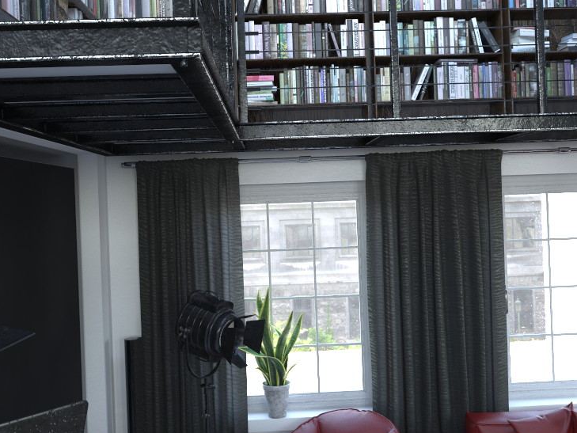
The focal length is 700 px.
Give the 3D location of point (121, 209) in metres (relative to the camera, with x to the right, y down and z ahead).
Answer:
(-1.13, -0.05, 4.79)

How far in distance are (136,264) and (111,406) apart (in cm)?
95

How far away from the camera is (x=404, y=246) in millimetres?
4717

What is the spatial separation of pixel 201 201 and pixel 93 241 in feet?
2.42

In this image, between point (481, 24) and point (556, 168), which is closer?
point (481, 24)

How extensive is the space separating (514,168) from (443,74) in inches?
34.0

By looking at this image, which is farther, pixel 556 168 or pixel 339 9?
pixel 556 168

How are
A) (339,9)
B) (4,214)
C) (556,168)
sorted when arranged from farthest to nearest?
(556,168)
(339,9)
(4,214)

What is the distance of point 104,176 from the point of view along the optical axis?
186 inches

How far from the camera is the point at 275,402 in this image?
4.78 m

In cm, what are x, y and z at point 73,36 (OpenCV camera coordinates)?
(-51, -42, 165)

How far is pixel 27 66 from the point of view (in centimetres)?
167

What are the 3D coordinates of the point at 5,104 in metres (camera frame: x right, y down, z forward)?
(-1.10, -0.44, 2.75)

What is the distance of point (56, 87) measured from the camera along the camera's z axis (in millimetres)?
2255

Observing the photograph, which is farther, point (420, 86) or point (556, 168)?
point (556, 168)

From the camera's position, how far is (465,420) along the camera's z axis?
4.76 metres

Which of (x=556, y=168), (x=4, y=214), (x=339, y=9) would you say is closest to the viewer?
(x=4, y=214)

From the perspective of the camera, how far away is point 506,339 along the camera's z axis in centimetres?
482

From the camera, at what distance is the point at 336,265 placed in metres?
4.98

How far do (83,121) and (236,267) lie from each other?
5.63 ft

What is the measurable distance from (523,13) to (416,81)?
85 centimetres

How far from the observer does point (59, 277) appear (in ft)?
13.3

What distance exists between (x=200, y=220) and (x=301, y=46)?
1.32 meters
